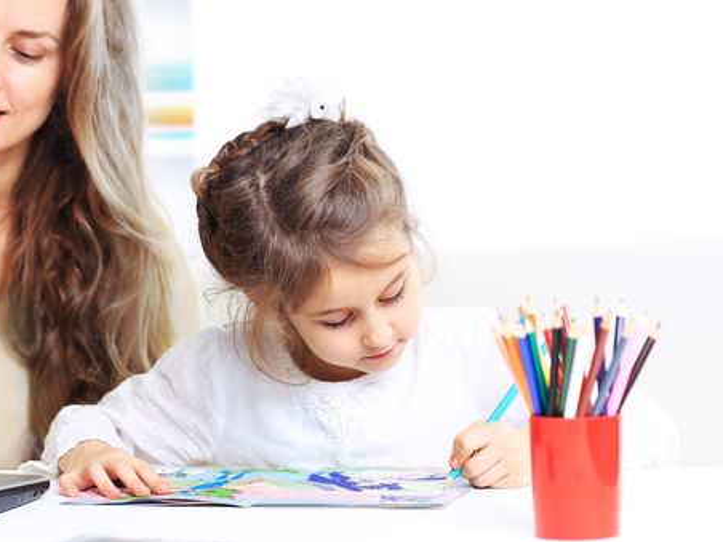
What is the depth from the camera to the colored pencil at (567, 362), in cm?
171.2
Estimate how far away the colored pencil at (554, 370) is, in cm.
172.1
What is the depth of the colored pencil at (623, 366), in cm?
173.1
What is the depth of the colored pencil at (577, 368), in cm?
172.5
